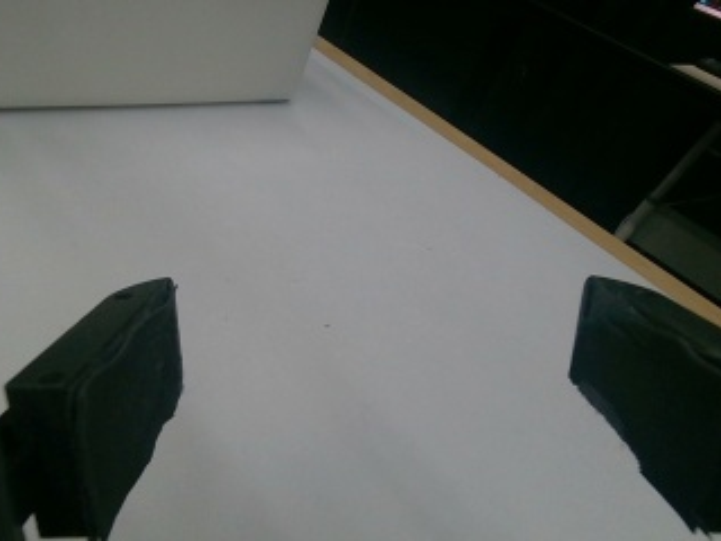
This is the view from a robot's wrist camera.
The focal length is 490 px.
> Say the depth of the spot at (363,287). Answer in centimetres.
It's 27.5 centimetres away.
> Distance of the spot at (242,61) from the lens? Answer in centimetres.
Its depth is about 35.9 centimetres.
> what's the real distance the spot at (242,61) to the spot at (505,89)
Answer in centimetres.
approx 130.5 centimetres
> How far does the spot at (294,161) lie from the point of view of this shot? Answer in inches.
The depth is 13.9 inches.
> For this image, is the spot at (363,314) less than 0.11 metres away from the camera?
No
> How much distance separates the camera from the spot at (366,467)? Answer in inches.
Roughly 7.6 inches from the viewpoint.
